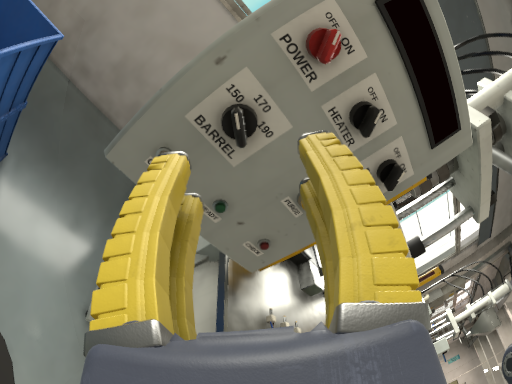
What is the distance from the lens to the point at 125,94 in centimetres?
156.7

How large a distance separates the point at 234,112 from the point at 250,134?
33mm

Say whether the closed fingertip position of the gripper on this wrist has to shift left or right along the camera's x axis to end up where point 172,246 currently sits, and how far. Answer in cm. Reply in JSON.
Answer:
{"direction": "left", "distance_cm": 3.7}

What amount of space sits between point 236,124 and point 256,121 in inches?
0.97

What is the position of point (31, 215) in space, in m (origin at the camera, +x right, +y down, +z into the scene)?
(-1.047, 0.110, 0.850)

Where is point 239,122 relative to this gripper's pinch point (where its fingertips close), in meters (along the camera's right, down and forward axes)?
(-0.008, -0.048, 0.052)

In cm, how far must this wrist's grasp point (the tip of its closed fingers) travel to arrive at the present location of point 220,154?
10.7

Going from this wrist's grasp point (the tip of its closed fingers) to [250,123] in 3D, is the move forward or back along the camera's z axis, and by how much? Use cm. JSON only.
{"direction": "forward", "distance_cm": 7.1}

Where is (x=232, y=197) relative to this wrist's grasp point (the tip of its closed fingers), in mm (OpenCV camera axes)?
(-21, 14, 132)

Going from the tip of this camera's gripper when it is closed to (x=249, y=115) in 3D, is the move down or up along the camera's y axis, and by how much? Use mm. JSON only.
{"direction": "up", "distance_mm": 58}

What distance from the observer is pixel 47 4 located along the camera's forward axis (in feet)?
3.346

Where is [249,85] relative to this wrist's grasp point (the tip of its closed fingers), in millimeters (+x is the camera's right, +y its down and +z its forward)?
(0, -83, 58)

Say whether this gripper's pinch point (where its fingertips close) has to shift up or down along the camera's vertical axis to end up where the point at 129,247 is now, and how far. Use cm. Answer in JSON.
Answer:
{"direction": "down", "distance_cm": 2.8}

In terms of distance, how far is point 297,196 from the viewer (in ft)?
0.922

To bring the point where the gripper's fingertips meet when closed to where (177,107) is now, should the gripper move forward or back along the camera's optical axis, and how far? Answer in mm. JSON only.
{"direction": "forward", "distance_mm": 66}

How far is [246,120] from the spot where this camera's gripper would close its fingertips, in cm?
8.8

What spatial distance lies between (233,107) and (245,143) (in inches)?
1.31

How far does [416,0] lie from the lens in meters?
0.148

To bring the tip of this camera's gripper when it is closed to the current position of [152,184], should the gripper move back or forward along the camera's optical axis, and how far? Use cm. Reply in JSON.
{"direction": "back", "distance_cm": 3.5}

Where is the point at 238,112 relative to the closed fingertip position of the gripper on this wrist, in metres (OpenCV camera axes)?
(-0.009, -0.056, 0.049)
